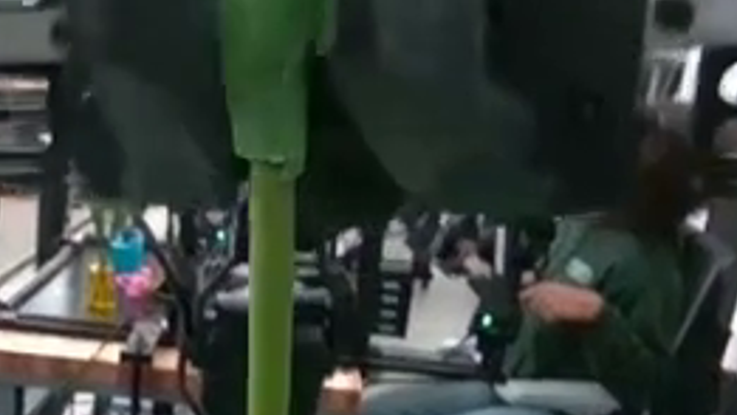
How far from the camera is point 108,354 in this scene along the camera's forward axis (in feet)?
5.373

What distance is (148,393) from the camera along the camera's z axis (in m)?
1.612

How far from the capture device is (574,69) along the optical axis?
0.419 ft

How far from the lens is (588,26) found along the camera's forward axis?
0.420 feet

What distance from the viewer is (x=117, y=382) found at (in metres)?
1.594

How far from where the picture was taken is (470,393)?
2203 millimetres

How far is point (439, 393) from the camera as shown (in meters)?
2.240
